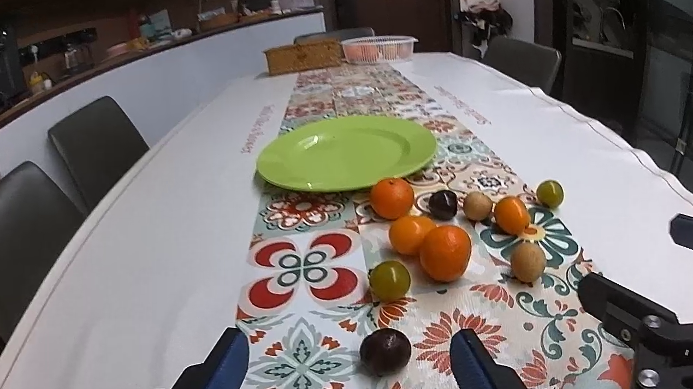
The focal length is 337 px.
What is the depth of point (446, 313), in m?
0.21
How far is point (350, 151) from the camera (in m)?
0.41
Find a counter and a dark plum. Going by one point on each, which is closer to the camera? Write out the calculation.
Counter: at (133, 256), depth ≈ 30.7 cm
Dark plum: at (385, 350), depth ≈ 17.7 cm
Depths: 17.7 < 30.7
Closer: dark plum
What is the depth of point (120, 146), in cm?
93.1
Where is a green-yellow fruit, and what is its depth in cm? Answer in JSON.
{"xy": [389, 279], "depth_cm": 21.7}
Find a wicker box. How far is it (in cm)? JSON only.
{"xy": [302, 56], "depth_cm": 99.2}
